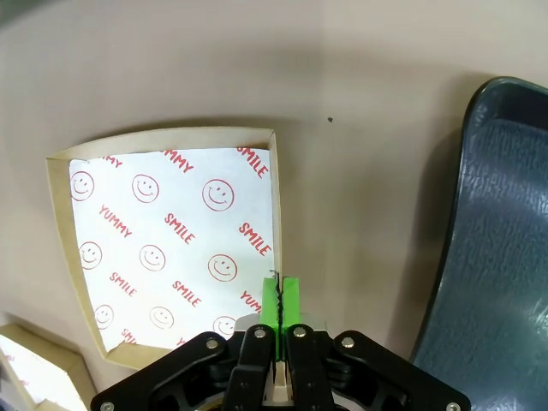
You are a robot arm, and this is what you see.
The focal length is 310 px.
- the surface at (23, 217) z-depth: 19.2 cm.
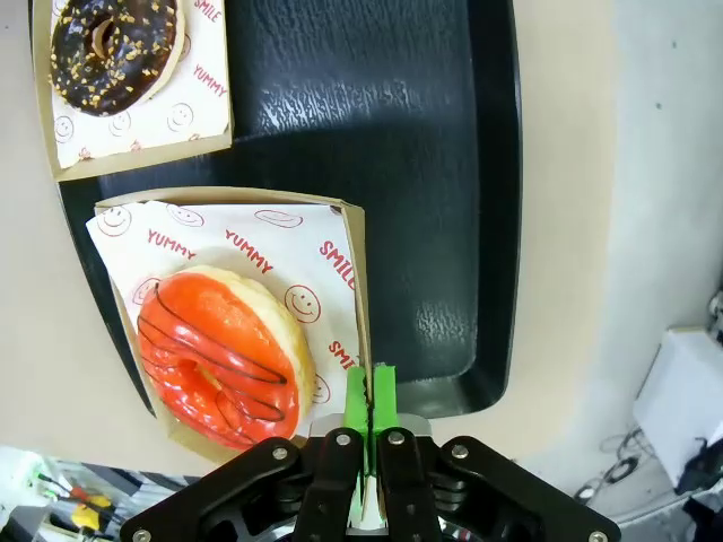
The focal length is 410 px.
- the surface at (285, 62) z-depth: 20.7 cm.
